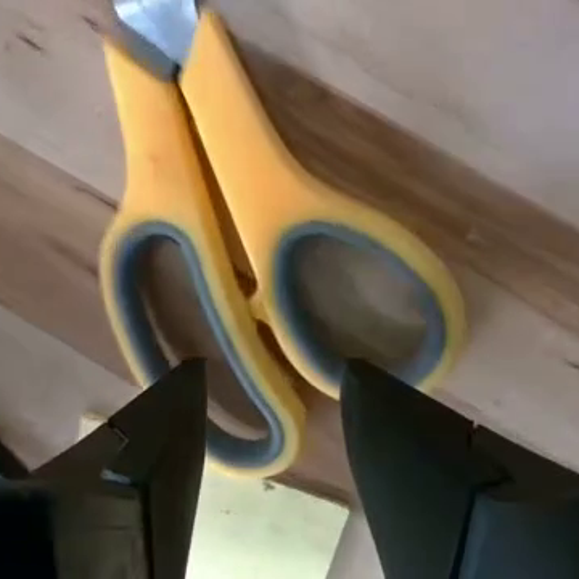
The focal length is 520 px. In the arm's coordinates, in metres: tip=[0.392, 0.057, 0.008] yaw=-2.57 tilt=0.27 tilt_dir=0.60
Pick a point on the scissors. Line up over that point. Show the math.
Scissors: pixel (180, 86)
Spot straight below the gripper: (293, 364)
Gap right in the picture ≈ -0.026 m
Gap up in the picture ≈ 0.059 m
Picture right, in the arm's axes = (cos(yaw), sin(yaw)) = (cos(-2.57), sin(-2.57)) = (-0.841, -0.541)
Picture up, in the arm's axes = (-sin(yaw), cos(yaw)) = (0.541, -0.841)
Move = gap right * picture right + gap up * picture up = -0.026 * (-0.841, -0.541) + 0.059 * (0.541, -0.841) = (0.054, -0.036) m
Goal = tip + move = (0.392, 0.057) + (0.054, -0.036) = (0.446, 0.021) m
Distance to move = sqrt(0.054^2 + (-0.036)^2) = 0.065 m
Already lined up (within 0.02 m)? 0.065 >= 0.02, so no
